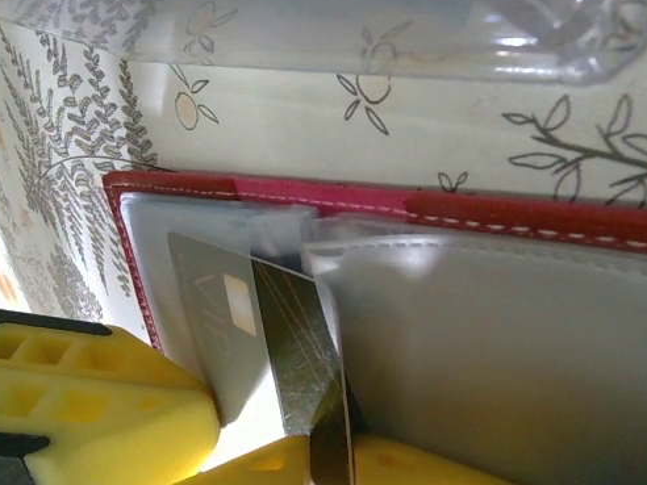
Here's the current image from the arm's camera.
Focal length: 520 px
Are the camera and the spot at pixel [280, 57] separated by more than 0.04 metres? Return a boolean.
true
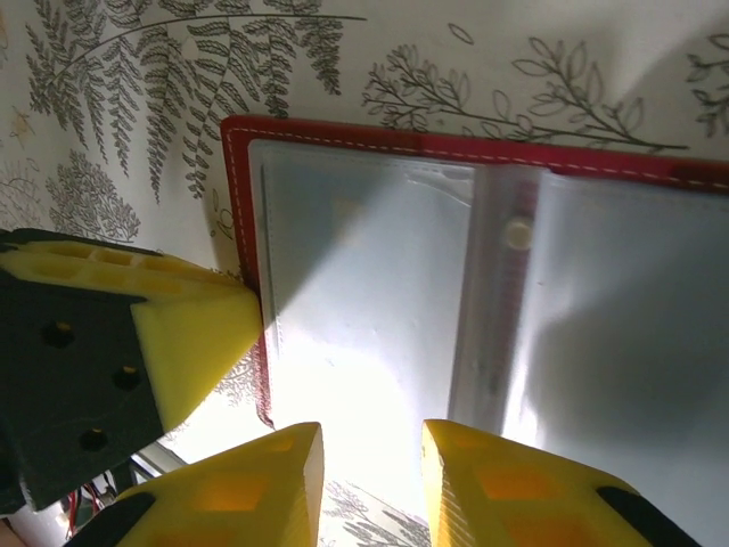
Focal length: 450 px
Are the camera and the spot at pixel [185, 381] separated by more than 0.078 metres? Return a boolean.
true
